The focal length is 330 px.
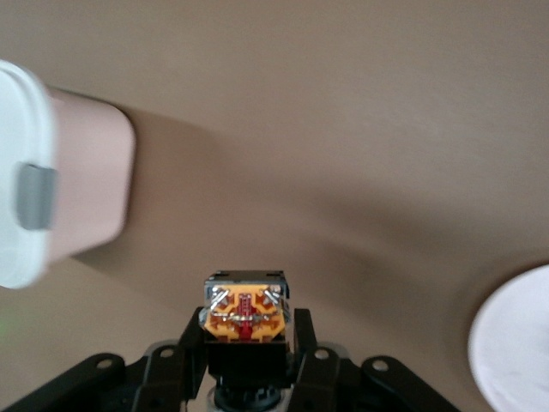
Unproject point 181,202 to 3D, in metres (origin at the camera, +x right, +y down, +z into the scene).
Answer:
(-0.123, -0.007, 0.431)

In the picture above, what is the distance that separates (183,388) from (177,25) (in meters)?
0.417

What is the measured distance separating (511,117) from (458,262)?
14.1 cm

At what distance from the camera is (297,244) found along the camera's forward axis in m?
0.381

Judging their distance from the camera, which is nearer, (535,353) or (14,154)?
(535,353)

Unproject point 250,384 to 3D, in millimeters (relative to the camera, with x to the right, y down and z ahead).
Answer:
(-10, 68, 126)

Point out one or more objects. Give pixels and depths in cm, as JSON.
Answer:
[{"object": "orange switch", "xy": [244, 312], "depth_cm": 13.1}]

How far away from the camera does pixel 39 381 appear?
0.592m

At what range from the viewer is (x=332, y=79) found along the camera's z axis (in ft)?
1.129

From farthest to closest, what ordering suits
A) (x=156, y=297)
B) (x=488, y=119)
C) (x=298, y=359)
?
(x=156, y=297), (x=488, y=119), (x=298, y=359)

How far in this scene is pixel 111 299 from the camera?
1.639ft

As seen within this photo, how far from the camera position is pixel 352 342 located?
372 mm

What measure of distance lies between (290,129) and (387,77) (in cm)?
11.1

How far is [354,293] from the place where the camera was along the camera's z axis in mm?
364

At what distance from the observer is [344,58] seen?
337 mm

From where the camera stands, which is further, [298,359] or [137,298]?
[137,298]

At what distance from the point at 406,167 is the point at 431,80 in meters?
0.085

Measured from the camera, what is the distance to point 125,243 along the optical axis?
0.475 meters
